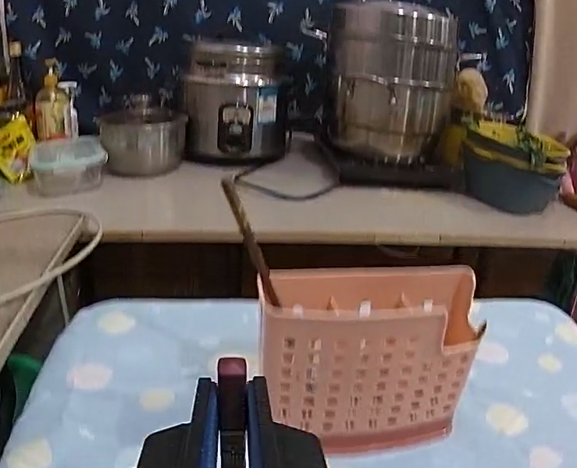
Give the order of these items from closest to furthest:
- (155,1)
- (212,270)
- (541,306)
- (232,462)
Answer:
(232,462)
(541,306)
(212,270)
(155,1)

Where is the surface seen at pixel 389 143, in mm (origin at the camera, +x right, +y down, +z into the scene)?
(205, -182, 947)

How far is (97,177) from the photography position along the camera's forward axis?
0.84 m

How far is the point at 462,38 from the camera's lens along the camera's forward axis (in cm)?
120.3

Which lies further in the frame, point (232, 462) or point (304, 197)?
point (304, 197)

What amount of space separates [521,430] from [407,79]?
2.226 ft

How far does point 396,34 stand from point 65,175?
671mm

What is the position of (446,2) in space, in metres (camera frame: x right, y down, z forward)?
(0.453, -0.641, 1.176)

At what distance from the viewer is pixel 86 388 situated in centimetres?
43.4

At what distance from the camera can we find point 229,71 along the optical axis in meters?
0.94

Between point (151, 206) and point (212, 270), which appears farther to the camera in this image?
point (212, 270)

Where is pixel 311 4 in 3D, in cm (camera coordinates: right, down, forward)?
(7.3, -59.2, 113.9)

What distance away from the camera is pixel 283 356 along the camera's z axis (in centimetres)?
34.8

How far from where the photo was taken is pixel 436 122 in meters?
0.96

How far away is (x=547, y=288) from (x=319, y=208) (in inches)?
24.64

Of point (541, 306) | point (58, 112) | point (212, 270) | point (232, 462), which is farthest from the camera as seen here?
point (58, 112)

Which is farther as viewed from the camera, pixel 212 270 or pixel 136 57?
pixel 136 57

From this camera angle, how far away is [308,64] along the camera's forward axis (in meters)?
1.22

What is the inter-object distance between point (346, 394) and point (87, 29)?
1.15 meters

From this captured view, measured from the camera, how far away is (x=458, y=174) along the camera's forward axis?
0.99 metres

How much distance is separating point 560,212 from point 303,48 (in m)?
0.75

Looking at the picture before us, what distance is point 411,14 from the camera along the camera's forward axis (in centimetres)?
83.3

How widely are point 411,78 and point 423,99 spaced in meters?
0.05
